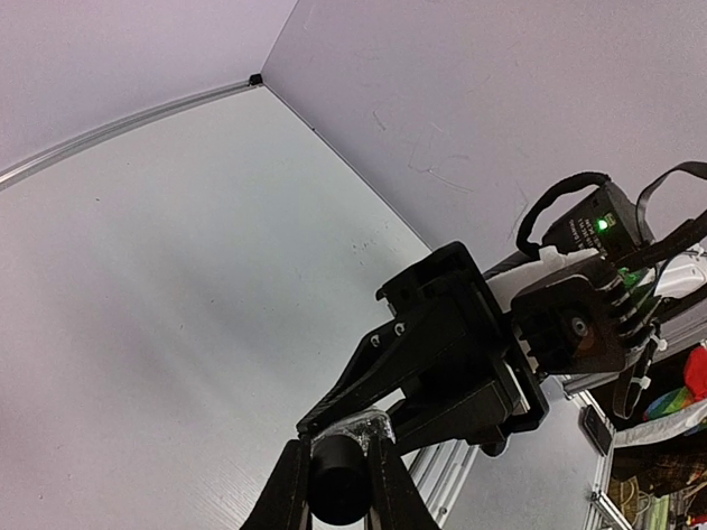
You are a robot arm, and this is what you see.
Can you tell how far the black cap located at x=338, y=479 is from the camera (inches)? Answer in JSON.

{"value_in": 2.8}

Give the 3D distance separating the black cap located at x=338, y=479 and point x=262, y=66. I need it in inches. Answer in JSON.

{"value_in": 35.7}

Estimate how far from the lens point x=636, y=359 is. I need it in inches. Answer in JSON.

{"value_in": 3.7}

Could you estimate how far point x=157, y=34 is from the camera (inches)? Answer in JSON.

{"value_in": 18.5}

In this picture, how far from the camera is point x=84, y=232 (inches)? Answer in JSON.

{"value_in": 16.9}

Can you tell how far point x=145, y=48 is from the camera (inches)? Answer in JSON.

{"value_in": 18.6}

